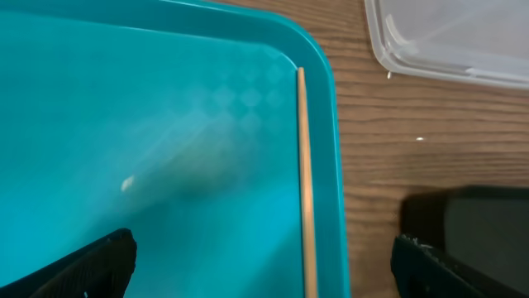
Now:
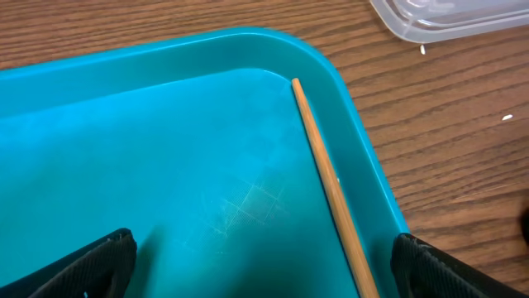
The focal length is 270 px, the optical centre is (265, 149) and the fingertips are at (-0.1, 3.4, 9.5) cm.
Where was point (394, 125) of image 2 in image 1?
[353, 122]
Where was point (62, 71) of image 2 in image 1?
out of view
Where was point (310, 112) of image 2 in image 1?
[305, 96]
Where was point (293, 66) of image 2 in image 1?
[301, 57]
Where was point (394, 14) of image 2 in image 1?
[380, 41]
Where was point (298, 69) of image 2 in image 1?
[304, 61]
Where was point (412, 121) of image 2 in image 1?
[366, 123]
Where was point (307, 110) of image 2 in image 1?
[303, 94]
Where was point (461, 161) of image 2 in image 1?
[384, 158]
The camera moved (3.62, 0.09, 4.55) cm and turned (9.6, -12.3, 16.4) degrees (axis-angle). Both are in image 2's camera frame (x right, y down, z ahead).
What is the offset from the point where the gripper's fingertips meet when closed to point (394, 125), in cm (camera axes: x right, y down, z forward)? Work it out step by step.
Match in image 1: (353, 122)
Lens distortion: small
Without the rotation = (353, 122) rotated by (-9.6, 12.3, -16.4) degrees = (415, 132)
Disparity in x = 415 - 394 = 21 px
Pixels from centre = 415 - 265 = 150 px
Depth = (focal length · move right - pixels from centre · move ahead) / disparity = (270 · 3.62 - 150 · 4.55) / 21 = (977.4 - 682.5) / 21 = 294.9 / 21 = 14.0 cm
Right of the camera = (x - centre x) · depth / focal length = (394 - 265) · 14.0 / 270 = 6.7 cm
Down from the camera = (y - centre y) · depth / focal length = (125 - 149) · 14.0 / 270 = -1.2 cm
Offset = (right, down, depth) - fingertips = (6.7, -1.2, 14.0) - (-0.1, 3.4, 9.5) = (6.8, -4.6, 4.5) cm
Between the fingers? no
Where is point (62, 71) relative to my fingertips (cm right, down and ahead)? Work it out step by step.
Match in image 1: out of view, so can't triangulate
Depth by eye ≈ 12.6 cm
Right of the camera = (x - centre x) · depth / focal length = (62 - 265) · 12.6 / 270 = -9.5 cm
Down from the camera = (y - centre y) · depth / focal length = (71 - 149) · 12.6 / 270 = -3.6 cm
Offset = (right, down, depth) - fingertips = (-9.5, -3.6, 12.6) - (-0.1, 3.4, 9.5) = (-9.4, -7.0, 3.1) cm
Between the fingers? no
